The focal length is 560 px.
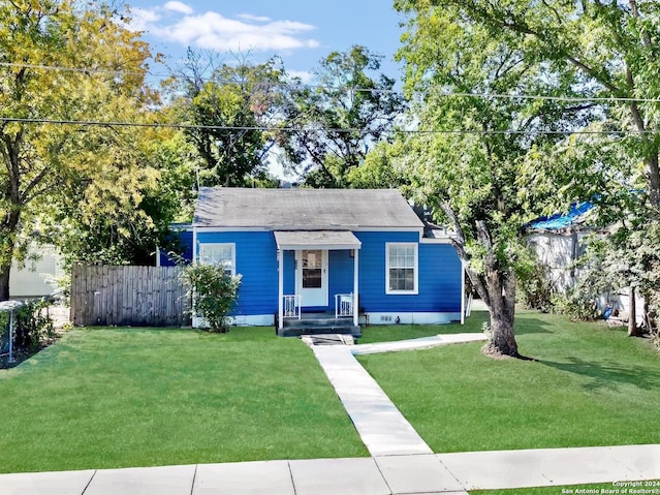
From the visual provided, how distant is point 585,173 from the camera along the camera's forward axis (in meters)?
10.8

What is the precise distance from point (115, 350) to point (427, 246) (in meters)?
9.12

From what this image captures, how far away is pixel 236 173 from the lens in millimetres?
30567

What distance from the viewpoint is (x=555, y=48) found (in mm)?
11058

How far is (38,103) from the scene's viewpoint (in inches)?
545

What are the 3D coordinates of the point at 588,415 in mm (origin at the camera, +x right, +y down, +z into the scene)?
(3829, 2497, 8270)

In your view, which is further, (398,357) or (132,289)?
(132,289)

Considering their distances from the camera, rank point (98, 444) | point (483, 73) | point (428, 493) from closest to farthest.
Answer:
point (428, 493)
point (98, 444)
point (483, 73)

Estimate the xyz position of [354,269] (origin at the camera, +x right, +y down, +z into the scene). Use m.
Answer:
(0.70, 0.61, 15.68)

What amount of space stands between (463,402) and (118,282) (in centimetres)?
1083

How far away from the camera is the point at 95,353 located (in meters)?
12.1

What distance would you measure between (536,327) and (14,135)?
1510cm

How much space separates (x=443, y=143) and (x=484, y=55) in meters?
2.04

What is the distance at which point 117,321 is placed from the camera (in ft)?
51.8

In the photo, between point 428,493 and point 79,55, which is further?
point 79,55

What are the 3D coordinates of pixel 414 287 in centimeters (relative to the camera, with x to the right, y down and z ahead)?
(254, 121, 1670)

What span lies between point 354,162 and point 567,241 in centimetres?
1606

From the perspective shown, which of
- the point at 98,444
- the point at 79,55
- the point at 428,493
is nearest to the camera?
the point at 428,493

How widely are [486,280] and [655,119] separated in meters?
4.44

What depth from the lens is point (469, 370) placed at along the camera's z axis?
36.0ft

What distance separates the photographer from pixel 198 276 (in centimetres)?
1482

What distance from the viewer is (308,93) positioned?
31611 millimetres

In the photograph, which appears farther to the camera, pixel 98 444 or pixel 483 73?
pixel 483 73
